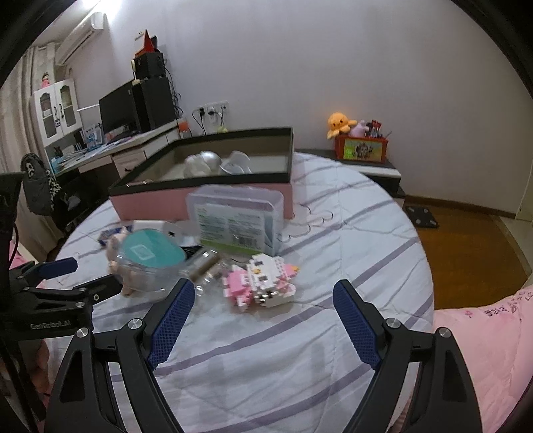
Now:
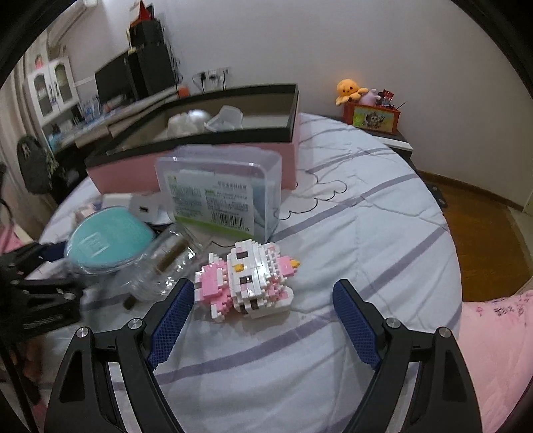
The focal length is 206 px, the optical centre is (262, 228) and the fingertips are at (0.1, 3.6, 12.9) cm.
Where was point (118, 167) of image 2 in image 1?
[142, 198]
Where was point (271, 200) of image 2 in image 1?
[276, 227]
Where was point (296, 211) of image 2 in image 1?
[294, 235]
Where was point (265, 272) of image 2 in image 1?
[275, 273]
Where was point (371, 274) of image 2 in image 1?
[353, 275]
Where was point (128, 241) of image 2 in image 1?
[170, 255]
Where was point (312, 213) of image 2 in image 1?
[306, 236]
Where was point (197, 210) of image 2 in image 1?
[220, 235]
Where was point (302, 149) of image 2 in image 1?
[298, 186]
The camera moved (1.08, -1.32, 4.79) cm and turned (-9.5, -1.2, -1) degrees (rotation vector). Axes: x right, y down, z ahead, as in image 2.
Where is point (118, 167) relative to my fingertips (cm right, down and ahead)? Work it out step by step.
In image 1: (142, 198)
Lens distortion: too large to triangulate
Depth ≈ 18.4 cm
Right of the camera ≈ -16.3 cm
Down from the camera ≈ -6.9 cm
Offset = (right, down, depth) - fingertips = (-16.3, -6.9, 18.4) - (0.1, 3.6, 12.9) = (-16.4, -10.5, 5.5) cm
Between the fingers? no
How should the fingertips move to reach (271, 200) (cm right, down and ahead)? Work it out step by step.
In image 1: (276, 227)
Lens distortion: small
Without the rotation = (276, 227) rotated by (9.5, 1.2, 1) degrees = (281, 193)
Parallax in x = 281 - 271 = 10 px
Pixels from centre = 281 - 262 = 19 px
Depth = (focal length · move right - pixels from centre · move ahead) / parallax = (206 · 1.08 - 19 · 4.79) / 10 = (222.48 - 91.01) / 10 = 131.47 / 10 = 13.1 cm
Right of the camera = (x - centre x) · depth / focal length = (271 - 262) · 13.1 / 206 = 0.6 cm
Down from the camera = (y - centre y) · depth / focal length = (200 - 228) · 13.1 / 206 = -1.8 cm
Offset = (right, down, depth) - fingertips = (0.6, -1.8, 13.1) - (0.1, 3.6, 12.9) = (0.5, -5.4, 0.2) cm
Between the fingers? no
